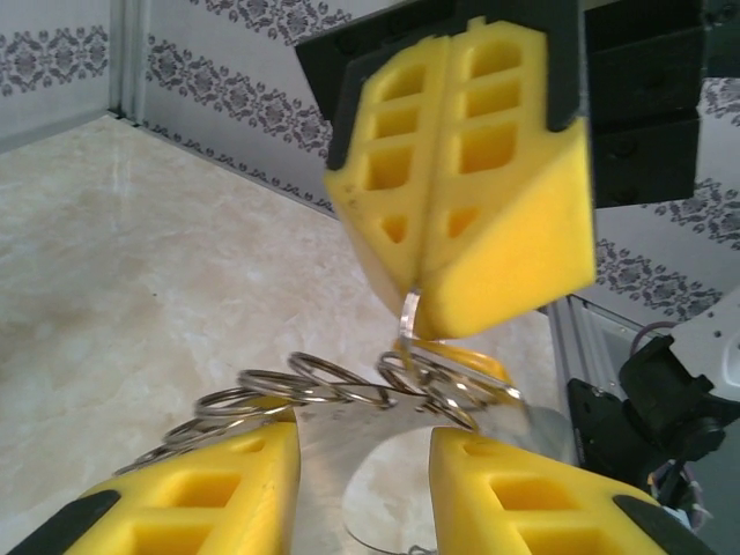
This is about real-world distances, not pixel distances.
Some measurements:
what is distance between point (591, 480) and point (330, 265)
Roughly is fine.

approx. 20 inches

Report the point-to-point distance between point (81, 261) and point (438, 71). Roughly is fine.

approx. 18 inches

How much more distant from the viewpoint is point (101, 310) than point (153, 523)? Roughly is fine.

approx. 13 inches

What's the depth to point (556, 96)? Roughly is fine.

approx. 3 inches

